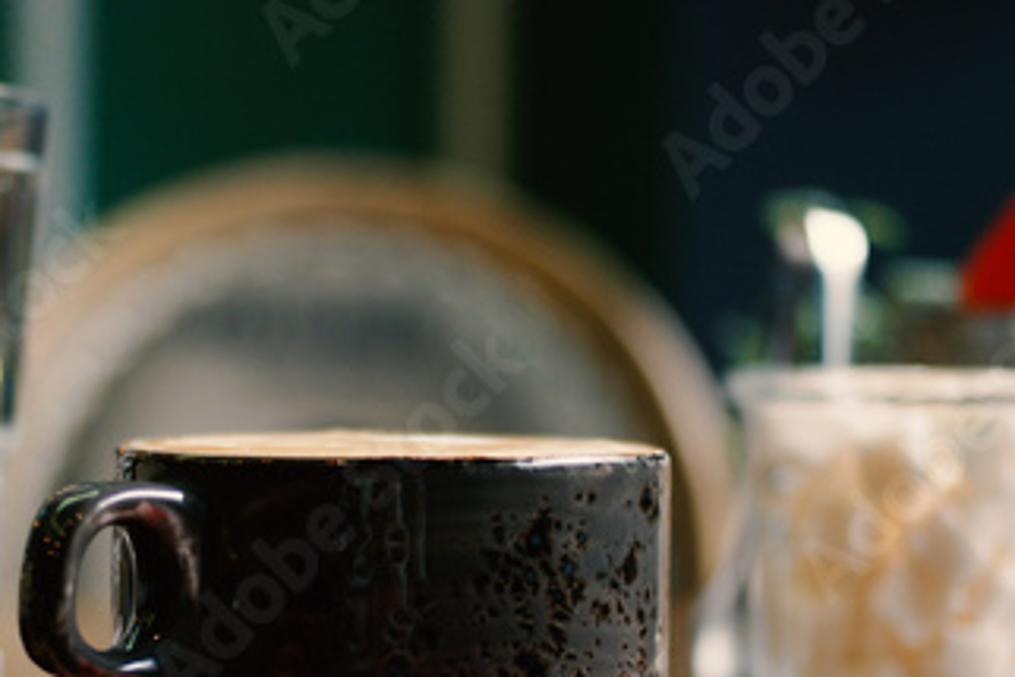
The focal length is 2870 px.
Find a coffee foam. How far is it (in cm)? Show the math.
Position in the image: (398, 448)
Endpoints: (127, 448), (657, 448)
Apparent span = 657 - 127 = 530 px
True span ≈ 9.6 cm
Depth = focal length · true span / apparent span = 2870 · 9.6 / 530 = 52.0 cm
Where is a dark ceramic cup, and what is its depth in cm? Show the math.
Position in the image: (367, 609)
Endpoints: (20, 603), (663, 609)
Apparent span = √((663 - 20)² + (609 - 603)²) = 643 px
True span ≈ 11.1 cm
Depth = focal length · true span / apparent span = 2870 · 11.1 / 643 = 49.5 cm
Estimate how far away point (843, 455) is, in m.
0.65
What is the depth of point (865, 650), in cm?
64.1
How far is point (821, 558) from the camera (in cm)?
64.9
